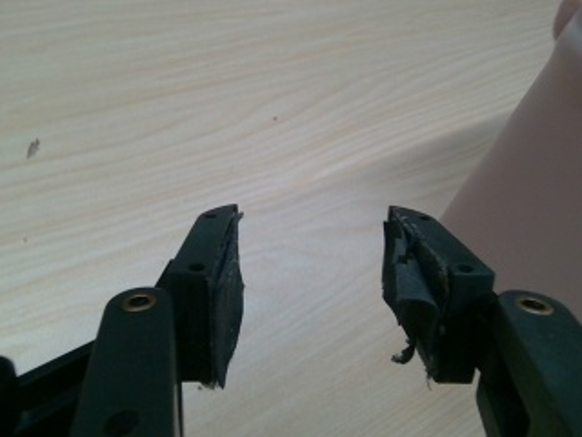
(1) Checking: how far is the point at (559, 310) from my camera right now? Give it in centimeters.
Solution: Approximately 6.7 centimetres.
(2) Which is nearer in depth, the point at (328, 215) or the point at (539, 35)?
Solution: That's the point at (328, 215).
(3) Q: distance between the point at (539, 35) and the point at (559, 310)? Give it in centimeters.
Solution: roughly 45.5 centimetres
(4) Give me the depth of the point at (46, 48). Give it in centimeters.
Solution: It's roughly 29.2 centimetres from the lens.
(5) The point at (426, 30) and the point at (328, 215): distance? Give it in centimeters.
Solution: Roughly 26.6 centimetres in a straight line.
(6) From where this photo was taken, how far away is the point at (326, 177)? Give it in centimeters.
Solution: I'd estimate 24.9 centimetres.
